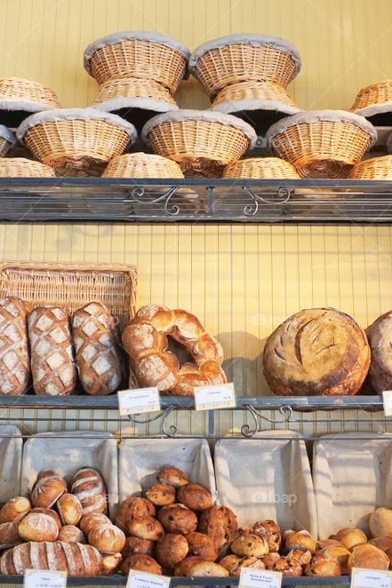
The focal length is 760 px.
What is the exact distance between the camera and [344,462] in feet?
8.39

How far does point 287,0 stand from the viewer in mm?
2950

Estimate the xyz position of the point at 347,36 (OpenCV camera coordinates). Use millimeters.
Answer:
(593, -1010, 2924)

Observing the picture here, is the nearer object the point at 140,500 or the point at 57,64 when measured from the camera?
the point at 140,500

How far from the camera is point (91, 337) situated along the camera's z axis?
2.36 meters

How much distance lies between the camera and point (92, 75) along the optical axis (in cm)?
266

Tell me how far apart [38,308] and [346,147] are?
1.10m

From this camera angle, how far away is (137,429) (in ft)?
8.57

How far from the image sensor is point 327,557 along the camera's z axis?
2193 millimetres

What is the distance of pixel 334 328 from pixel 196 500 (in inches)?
26.9

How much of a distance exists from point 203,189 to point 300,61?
60 cm

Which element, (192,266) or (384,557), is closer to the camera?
(384,557)

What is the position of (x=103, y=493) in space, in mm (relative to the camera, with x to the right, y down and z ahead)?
(-292, 631, 2425)

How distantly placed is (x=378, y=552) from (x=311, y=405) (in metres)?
0.45

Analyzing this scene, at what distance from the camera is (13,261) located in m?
2.62

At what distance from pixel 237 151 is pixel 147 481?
1.12m

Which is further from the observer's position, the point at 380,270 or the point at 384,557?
the point at 380,270

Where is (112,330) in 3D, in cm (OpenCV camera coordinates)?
(-27, 12, 243)

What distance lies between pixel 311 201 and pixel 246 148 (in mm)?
279

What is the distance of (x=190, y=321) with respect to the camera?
2.43 m

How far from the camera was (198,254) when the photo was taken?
8.99 ft
